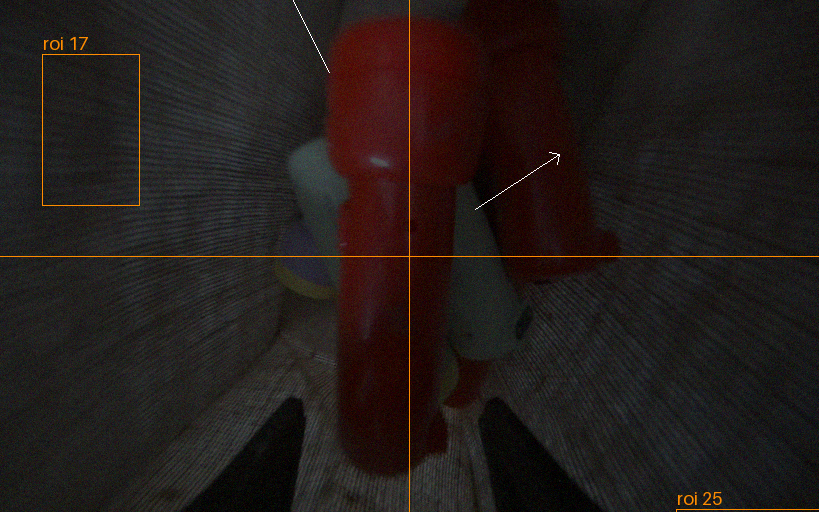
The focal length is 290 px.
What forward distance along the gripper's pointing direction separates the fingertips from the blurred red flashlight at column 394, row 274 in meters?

0.009 m

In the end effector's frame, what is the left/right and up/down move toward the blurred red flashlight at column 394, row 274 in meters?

Left: 0.001 m, up: 0.045 m

